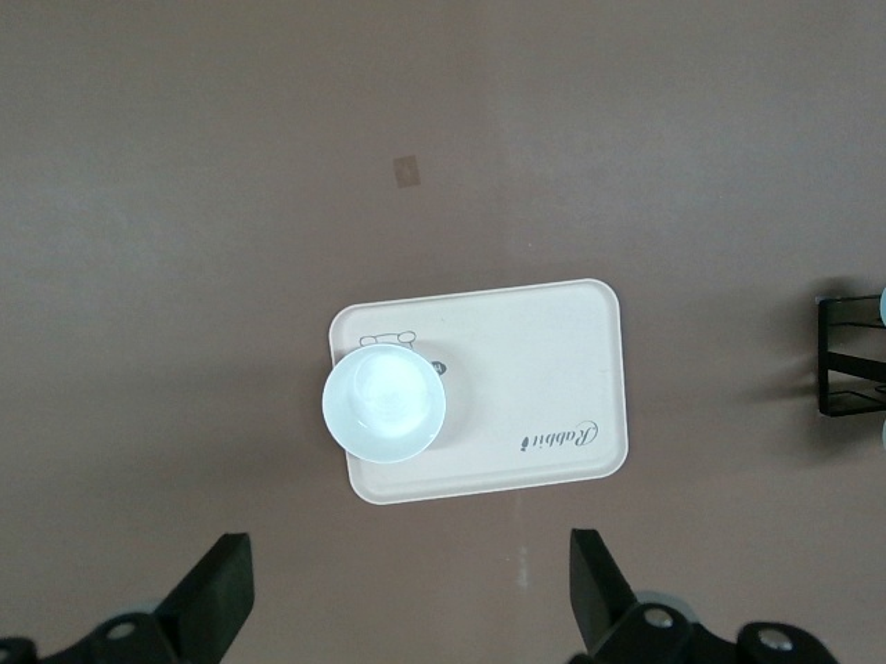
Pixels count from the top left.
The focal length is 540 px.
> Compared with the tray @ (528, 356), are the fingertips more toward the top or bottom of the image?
bottom
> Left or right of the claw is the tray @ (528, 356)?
right
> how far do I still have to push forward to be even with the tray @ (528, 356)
415 millimeters
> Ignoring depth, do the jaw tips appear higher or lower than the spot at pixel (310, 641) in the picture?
higher
